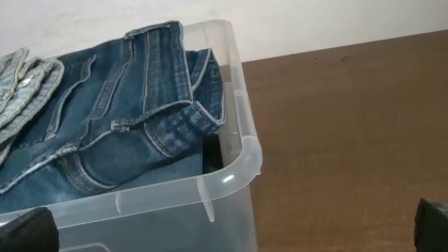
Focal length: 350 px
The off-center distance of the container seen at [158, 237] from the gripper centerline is 4 cm to the left.
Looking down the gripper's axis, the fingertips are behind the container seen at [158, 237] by 9 cm.
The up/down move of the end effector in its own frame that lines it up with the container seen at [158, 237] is 10 cm down.
